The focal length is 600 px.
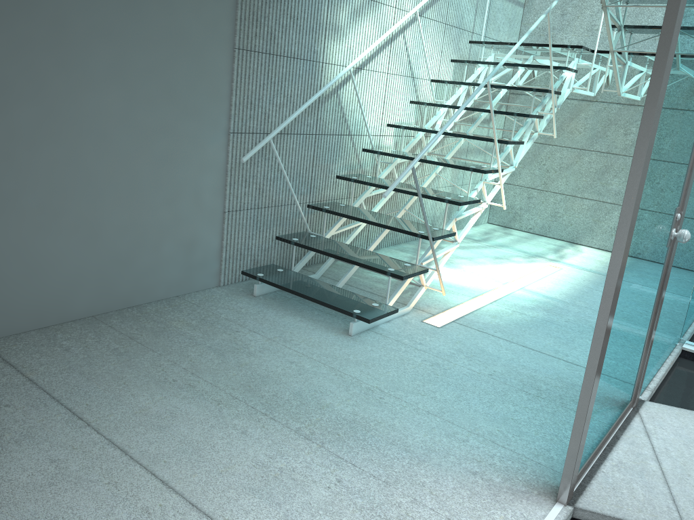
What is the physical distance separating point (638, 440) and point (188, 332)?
1.79 metres

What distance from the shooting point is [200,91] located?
2801 millimetres

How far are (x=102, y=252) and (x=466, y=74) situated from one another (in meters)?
3.22

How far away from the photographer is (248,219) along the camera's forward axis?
322 centimetres

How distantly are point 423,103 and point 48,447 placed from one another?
2993 mm

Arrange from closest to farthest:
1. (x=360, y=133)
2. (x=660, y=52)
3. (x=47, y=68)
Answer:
(x=660, y=52) → (x=47, y=68) → (x=360, y=133)

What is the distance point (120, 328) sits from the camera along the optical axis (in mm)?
2539

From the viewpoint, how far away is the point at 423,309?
3172 millimetres

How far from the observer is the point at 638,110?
481 cm

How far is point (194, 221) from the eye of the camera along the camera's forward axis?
2.95 meters

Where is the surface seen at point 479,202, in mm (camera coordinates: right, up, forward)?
(717, 201, 3252)

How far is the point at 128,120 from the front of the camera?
8.36 ft

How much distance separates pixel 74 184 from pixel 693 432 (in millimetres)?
2556

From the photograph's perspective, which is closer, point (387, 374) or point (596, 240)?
point (387, 374)

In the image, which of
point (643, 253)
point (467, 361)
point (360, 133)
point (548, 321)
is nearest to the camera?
point (643, 253)

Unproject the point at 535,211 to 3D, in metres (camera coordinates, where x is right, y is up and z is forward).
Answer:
(1.70, 0.25, 5.42)

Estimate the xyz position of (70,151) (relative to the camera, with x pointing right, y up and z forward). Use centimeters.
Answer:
(-110, 35, 238)

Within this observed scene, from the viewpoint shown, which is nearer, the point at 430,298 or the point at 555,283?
the point at 430,298

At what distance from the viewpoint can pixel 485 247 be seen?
4.73 meters

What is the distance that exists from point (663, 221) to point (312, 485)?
4.48 feet

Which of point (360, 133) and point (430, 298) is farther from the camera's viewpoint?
point (360, 133)

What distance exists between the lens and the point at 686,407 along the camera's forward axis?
252 centimetres

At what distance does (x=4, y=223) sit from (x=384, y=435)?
1.59 metres
